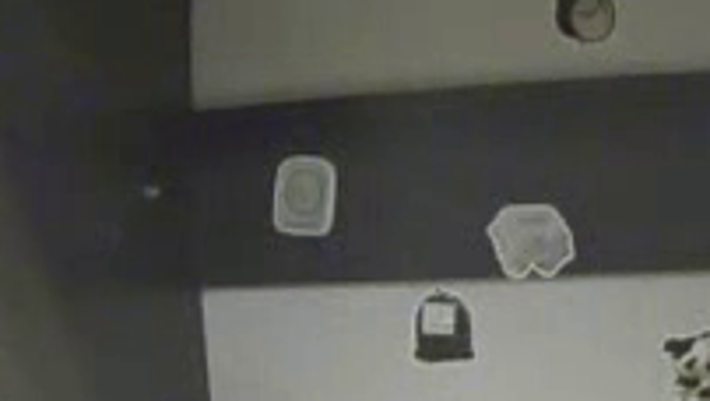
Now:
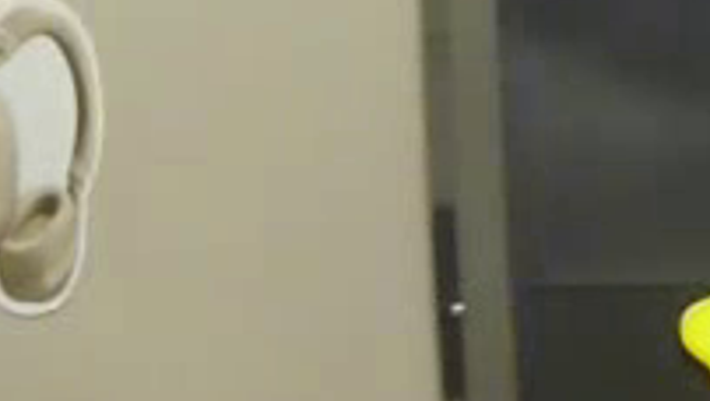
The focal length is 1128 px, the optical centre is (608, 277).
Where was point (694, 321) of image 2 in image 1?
out of view
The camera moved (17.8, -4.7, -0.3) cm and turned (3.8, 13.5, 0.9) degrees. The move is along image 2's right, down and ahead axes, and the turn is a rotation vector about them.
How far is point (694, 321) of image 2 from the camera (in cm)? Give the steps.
Match in image 1: out of view, so can't triangulate
Depth ≈ 93.4 cm
